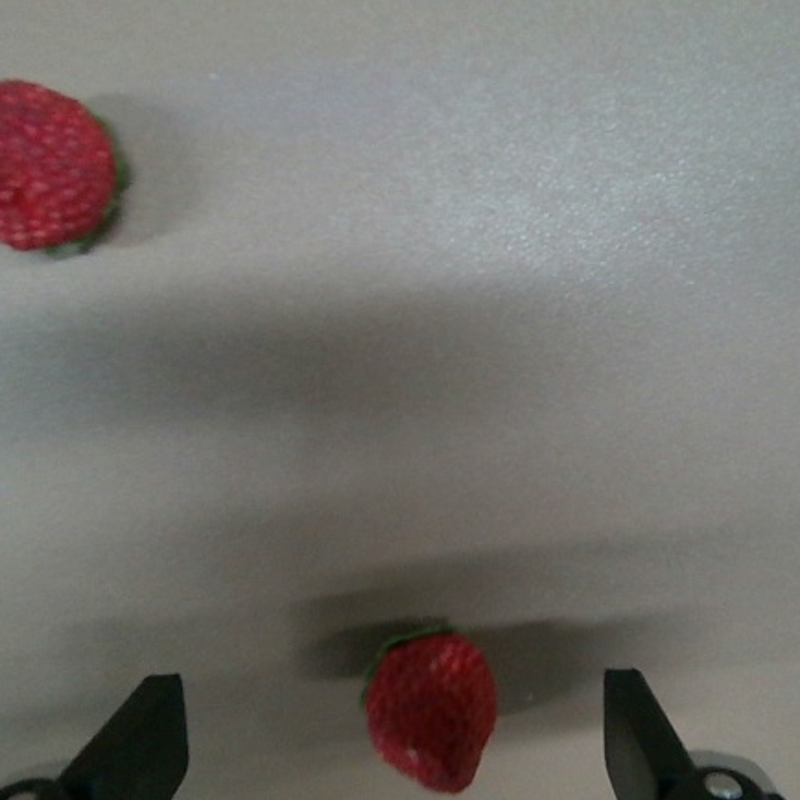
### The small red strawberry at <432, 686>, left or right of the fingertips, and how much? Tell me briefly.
Roughly 0.008 m to the right.

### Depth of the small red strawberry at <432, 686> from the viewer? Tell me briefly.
Estimated at 0.158 m.

